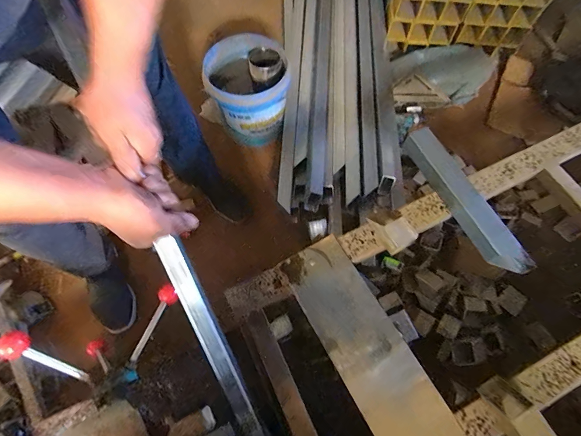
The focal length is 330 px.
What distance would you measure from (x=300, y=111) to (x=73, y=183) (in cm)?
84.0

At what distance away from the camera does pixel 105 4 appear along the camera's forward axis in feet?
1.128

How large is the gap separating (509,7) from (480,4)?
0.111 m

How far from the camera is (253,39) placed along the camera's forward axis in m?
1.050

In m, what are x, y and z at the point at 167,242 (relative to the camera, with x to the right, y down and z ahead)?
(-0.162, 0.032, 0.441)

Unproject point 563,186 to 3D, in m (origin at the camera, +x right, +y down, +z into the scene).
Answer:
(0.503, -0.058, 0.614)

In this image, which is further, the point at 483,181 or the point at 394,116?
the point at 394,116

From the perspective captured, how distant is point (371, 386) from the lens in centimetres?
46.9

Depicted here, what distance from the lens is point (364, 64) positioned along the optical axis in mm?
1116

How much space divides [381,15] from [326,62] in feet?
1.074

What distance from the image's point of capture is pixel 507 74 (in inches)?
50.51

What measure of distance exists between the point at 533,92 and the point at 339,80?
75.4 cm

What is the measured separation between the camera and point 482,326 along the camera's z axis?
0.885 m

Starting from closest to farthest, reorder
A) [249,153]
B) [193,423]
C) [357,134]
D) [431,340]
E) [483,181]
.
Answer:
[193,423] → [483,181] → [431,340] → [357,134] → [249,153]

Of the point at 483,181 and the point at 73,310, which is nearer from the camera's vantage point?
the point at 483,181

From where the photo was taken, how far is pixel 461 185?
21.69 inches

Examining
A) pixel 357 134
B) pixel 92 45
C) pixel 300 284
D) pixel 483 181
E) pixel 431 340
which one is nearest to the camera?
pixel 92 45

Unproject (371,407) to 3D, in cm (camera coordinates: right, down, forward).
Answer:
(11.3, 26.3, 46.1)

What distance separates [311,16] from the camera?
1253mm

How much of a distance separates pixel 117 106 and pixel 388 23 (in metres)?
1.164

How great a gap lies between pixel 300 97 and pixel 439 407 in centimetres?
94.2

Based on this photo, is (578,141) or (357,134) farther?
(357,134)

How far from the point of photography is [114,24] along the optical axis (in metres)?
0.354
